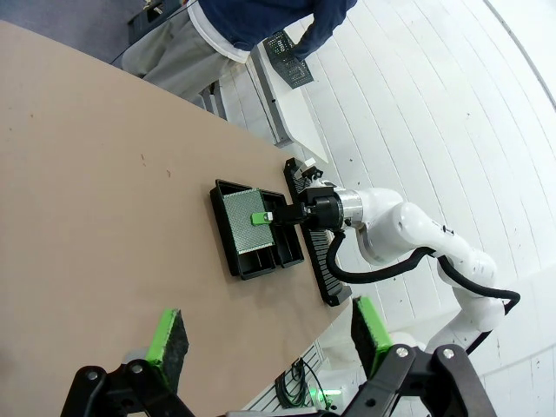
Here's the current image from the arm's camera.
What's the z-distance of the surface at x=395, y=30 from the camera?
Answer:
I'd say 194.1 cm.
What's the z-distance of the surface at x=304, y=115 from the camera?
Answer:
I'd say 161.8 cm.
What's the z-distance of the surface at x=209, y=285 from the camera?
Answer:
I'd say 49.1 cm.
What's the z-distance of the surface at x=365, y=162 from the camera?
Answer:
I'd say 203.7 cm.
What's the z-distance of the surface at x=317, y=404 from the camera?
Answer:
I'd say 89.7 cm.
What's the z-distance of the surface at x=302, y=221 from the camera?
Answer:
I'd say 63.6 cm.
